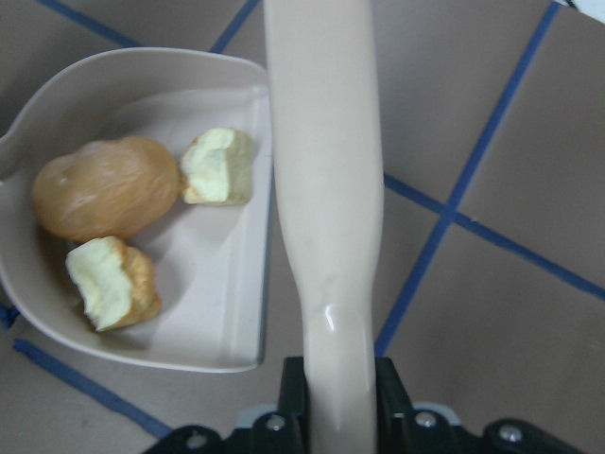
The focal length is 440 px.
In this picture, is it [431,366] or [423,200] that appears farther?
[423,200]

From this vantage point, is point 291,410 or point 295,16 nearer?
point 291,410

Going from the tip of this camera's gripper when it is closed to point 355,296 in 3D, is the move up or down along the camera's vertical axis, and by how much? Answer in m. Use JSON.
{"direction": "up", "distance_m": 0.036}

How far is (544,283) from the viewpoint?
35.1 centimetres

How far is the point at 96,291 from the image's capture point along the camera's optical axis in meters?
0.293

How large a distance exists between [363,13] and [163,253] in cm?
24.1

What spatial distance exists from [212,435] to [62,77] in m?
0.286

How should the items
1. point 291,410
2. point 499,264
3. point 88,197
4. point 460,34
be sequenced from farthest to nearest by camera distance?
point 460,34 → point 499,264 → point 88,197 → point 291,410

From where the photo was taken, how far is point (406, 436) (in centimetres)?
10.7

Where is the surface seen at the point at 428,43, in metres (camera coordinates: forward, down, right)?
(0.402, -0.166, 0.111)

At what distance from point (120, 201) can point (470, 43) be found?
0.334 m

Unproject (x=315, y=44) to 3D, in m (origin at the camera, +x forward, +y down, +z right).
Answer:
(0.152, -0.062, 0.002)

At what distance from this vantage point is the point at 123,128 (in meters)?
0.350

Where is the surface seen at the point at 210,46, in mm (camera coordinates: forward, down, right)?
(389, -158, -87)

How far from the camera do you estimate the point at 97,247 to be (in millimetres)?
292

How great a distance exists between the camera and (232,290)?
13.08 inches

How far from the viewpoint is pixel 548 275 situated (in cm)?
35.2

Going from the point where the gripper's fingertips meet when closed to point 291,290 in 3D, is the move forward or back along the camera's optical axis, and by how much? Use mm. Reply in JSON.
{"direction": "forward", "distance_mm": 178}

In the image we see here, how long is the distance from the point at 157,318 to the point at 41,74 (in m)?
0.238

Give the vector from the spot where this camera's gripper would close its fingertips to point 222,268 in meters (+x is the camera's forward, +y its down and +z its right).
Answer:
(0.175, -0.026, -0.076)

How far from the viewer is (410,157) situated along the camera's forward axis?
37.3 centimetres

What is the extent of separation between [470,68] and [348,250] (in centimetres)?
32.2

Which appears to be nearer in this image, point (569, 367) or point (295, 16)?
point (295, 16)

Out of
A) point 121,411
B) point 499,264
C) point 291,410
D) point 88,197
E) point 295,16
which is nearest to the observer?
point 291,410

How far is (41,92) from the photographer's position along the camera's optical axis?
29.3cm

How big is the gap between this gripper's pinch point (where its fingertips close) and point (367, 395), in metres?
0.021

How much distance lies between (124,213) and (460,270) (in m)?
0.256
